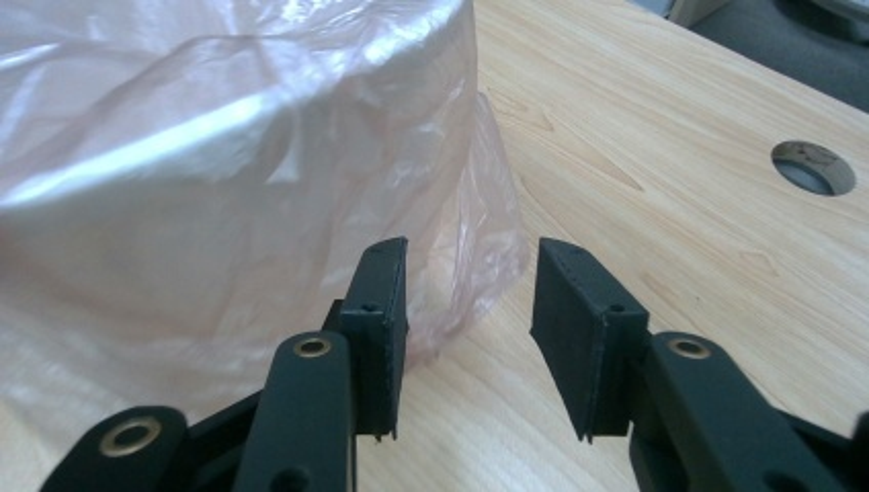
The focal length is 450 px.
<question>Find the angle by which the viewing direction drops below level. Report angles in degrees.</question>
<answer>56°.</answer>
